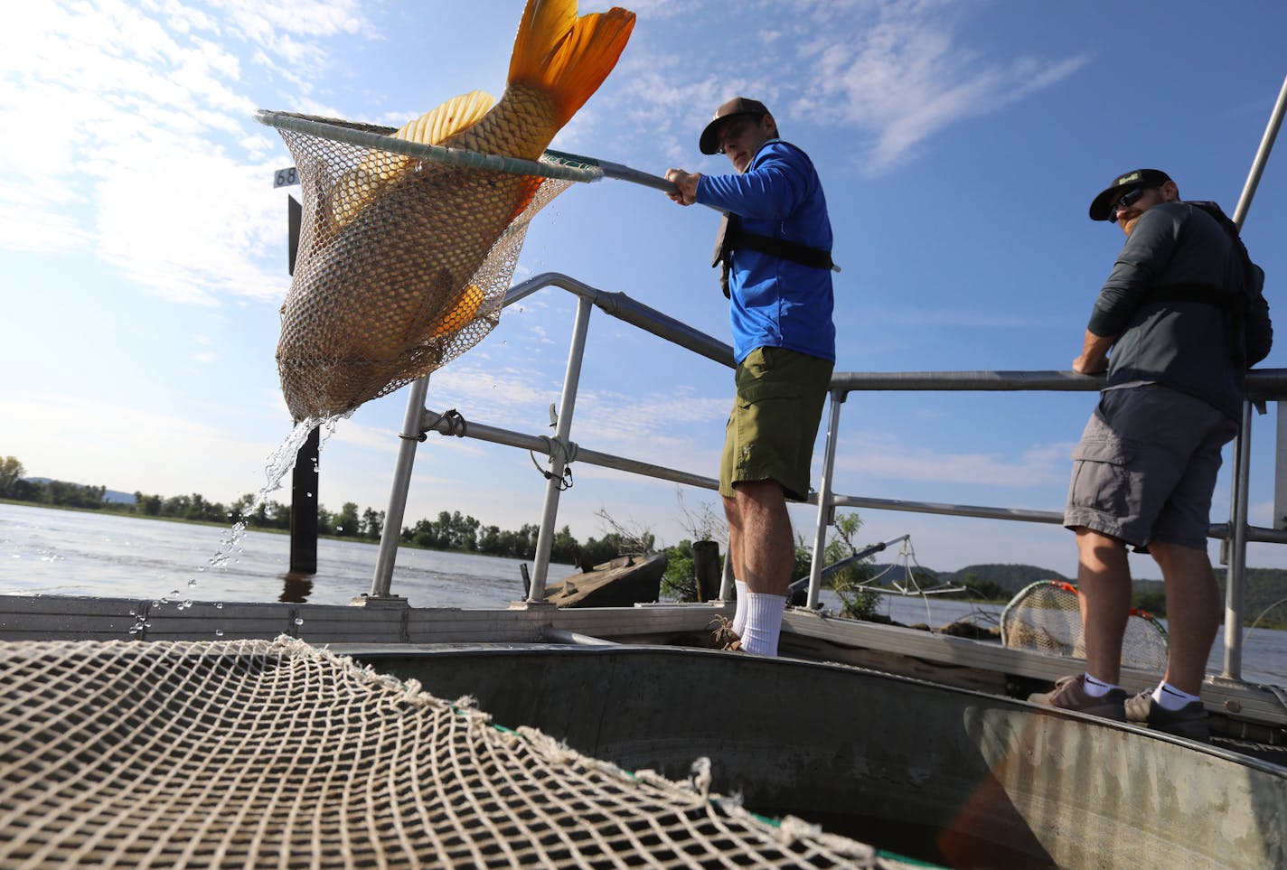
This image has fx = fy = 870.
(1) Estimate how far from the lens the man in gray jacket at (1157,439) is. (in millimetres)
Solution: That's 2591 millimetres.
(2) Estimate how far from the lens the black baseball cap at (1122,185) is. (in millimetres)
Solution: That's 3070 millimetres.
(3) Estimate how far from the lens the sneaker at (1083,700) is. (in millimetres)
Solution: That's 2513 millimetres.
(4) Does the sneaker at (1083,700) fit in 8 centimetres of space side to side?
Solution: no
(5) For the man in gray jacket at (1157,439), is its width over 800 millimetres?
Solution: no
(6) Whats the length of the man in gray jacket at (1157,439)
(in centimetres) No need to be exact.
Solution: I'd say 165 centimetres.
